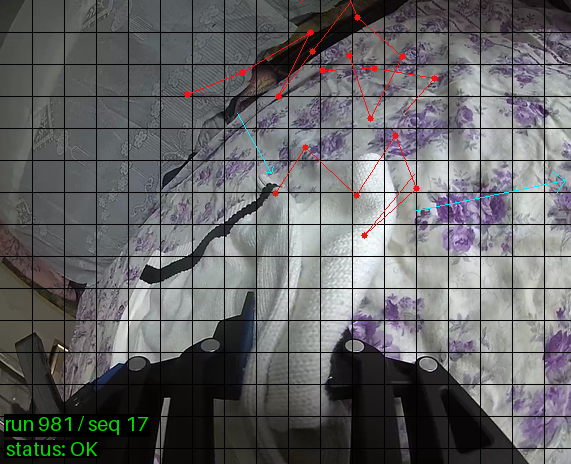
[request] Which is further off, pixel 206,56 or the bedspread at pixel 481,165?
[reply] pixel 206,56
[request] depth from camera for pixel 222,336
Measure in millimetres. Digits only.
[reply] 87
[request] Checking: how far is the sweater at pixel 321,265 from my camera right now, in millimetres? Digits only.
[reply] 106
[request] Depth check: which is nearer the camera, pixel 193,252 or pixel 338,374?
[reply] pixel 338,374
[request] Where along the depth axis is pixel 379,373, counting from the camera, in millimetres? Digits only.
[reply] 65
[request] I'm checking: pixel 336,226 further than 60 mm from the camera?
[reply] yes
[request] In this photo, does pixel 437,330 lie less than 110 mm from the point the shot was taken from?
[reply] yes
